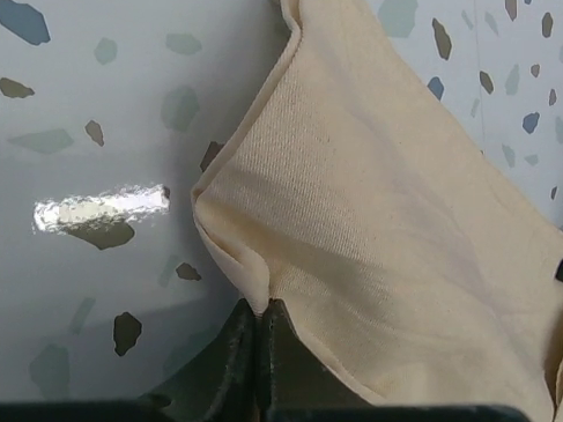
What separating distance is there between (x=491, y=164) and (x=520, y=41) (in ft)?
0.258

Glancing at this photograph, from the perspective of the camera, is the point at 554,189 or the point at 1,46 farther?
the point at 554,189

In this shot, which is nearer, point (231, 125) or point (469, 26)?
point (231, 125)

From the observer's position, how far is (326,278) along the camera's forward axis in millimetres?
155

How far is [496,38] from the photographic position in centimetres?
23.7

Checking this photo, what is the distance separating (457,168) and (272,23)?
10.9 cm

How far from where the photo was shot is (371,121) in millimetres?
172

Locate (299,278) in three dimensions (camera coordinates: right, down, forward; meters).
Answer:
(0.006, 0.023, 0.156)

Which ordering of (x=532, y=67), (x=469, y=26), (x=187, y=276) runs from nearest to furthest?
(x=187, y=276), (x=469, y=26), (x=532, y=67)

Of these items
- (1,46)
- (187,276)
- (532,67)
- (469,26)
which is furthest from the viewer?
(532,67)

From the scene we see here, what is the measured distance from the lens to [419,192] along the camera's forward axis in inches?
7.22

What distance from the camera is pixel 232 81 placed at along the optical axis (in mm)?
152

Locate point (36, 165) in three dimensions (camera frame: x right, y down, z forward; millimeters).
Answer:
(-65, -12, 120)

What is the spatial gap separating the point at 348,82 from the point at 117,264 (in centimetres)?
10.1

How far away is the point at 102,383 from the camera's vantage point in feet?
0.422

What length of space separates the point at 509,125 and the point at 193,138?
0.603ft

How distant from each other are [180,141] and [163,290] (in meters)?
0.047

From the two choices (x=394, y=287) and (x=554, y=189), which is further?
(x=554, y=189)

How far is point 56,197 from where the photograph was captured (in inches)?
4.82

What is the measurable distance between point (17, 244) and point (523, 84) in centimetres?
25.7

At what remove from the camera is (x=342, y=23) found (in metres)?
0.166

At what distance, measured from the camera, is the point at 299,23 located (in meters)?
0.151

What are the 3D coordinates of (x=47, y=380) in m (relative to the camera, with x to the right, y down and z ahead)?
(-0.064, 0.046, 0.121)
